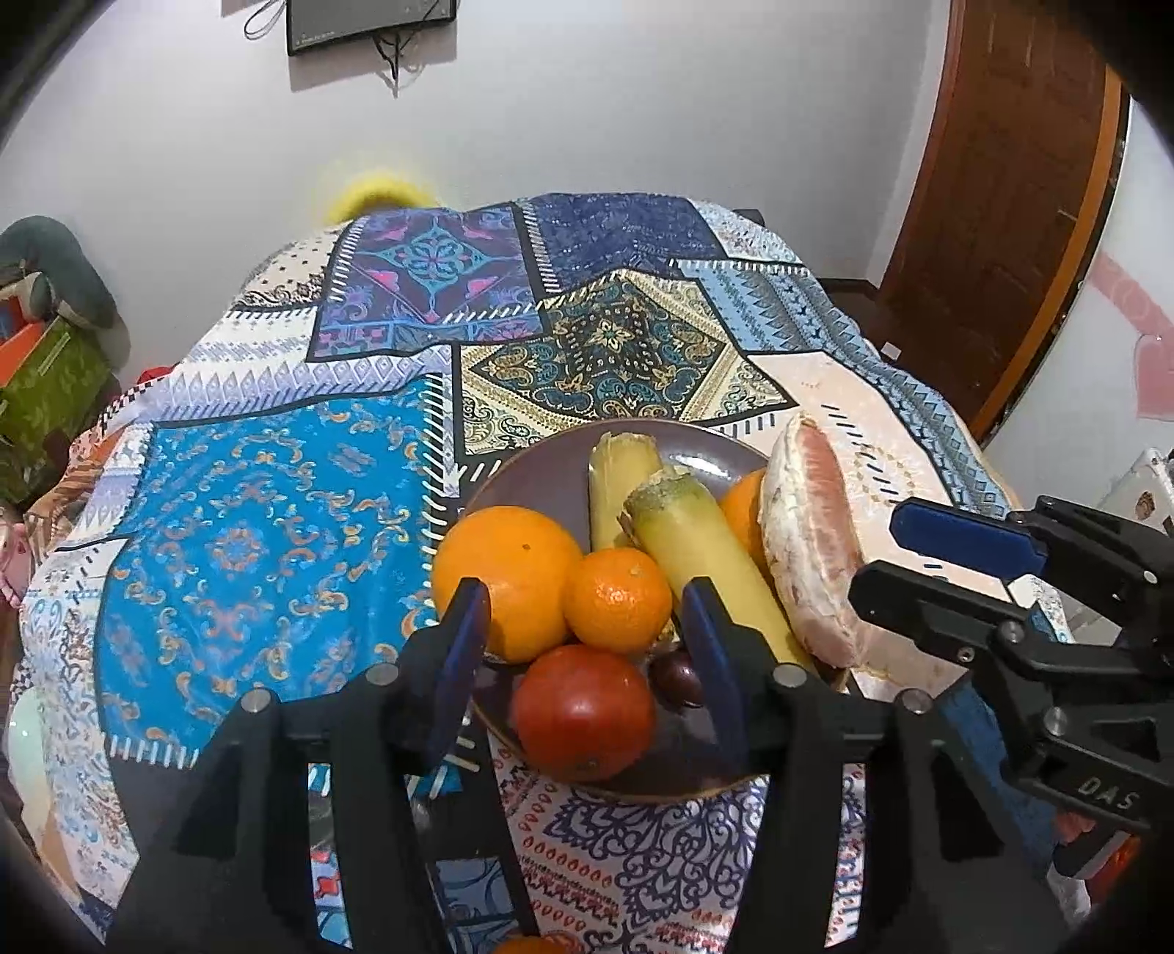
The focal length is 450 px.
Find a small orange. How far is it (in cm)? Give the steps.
Pixel: (617, 597)
Opposite edges: (567, 584), (670, 613)
Size in pixels = √((670 - 567)² + (613 - 584)²) = 107 px
True size ≈ 3.6 cm
Distance from the camera = focal length · true size / size in pixels = 450 · 3.6 / 107 = 15.1 cm
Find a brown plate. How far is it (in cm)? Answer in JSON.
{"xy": [682, 766], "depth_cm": 14.7}
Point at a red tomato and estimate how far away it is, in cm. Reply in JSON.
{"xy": [585, 710], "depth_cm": 12.7}
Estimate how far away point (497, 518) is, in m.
0.171
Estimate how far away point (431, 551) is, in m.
0.207
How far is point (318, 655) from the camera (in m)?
0.166
